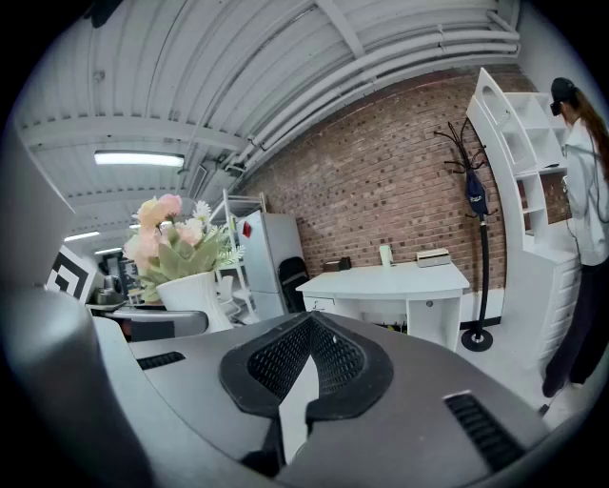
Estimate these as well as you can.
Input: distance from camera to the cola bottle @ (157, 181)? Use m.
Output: No cola bottle in view, so I can't say.
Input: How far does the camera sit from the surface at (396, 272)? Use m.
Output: approx. 1.01 metres
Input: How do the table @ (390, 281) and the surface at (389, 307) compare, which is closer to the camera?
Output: the table @ (390, 281)
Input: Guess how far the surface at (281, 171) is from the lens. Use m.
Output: approx. 1.90 metres
